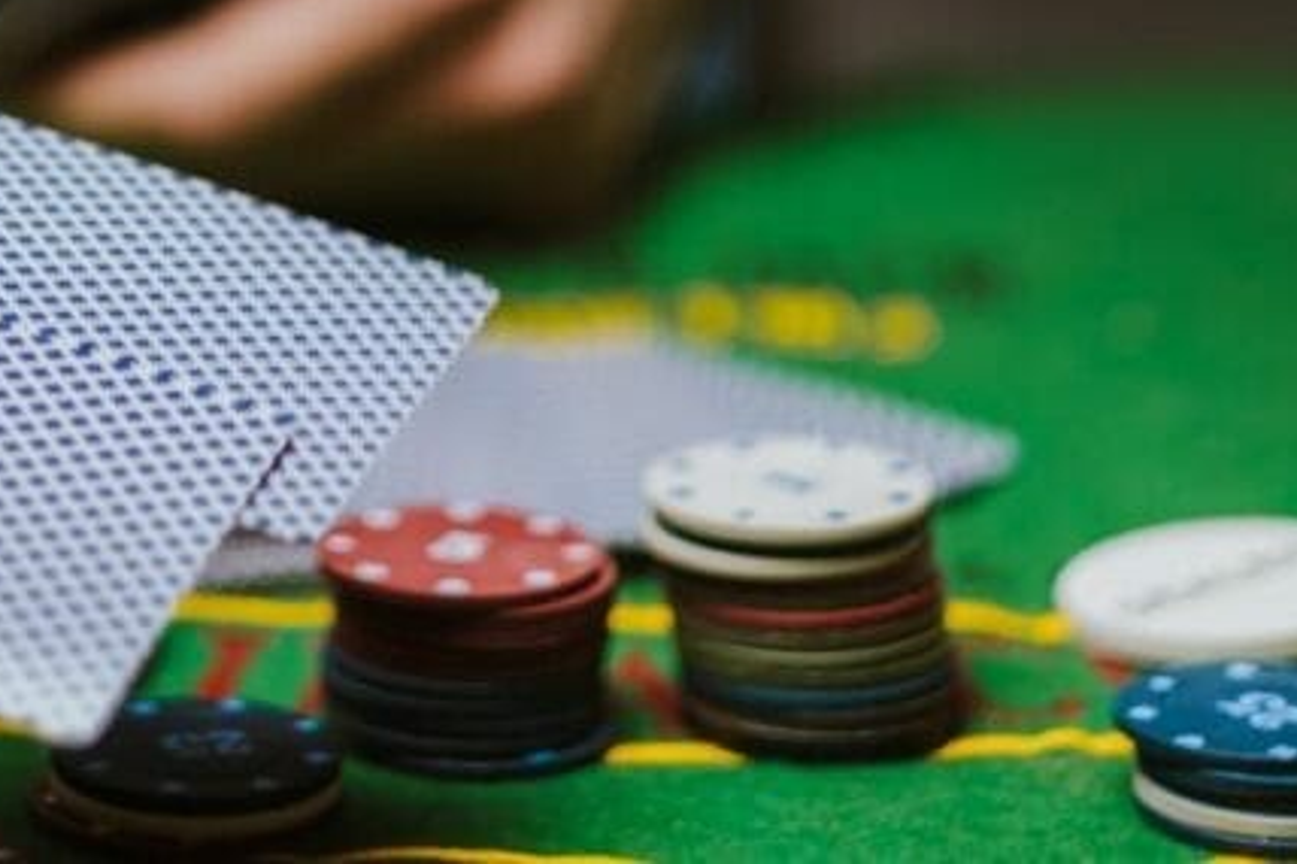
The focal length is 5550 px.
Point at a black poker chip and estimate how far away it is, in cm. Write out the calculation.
Location: (204, 759)
Endpoints: (53, 765), (334, 753)
Size in pixels = √((334 − 53)² + (765 − 753)²) = 281 px
Real size ≈ 3.7 cm
Depth = focal length × real size ÷ size in pixels = 5550 × 3.7 ÷ 281 = 73.1 cm
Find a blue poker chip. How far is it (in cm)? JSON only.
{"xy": [1256, 716], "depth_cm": 72.1}
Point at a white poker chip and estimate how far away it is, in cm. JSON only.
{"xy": [1228, 592], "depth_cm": 79.0}
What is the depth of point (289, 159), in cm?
103.3
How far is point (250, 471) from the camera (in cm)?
68.2
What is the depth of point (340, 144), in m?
1.038
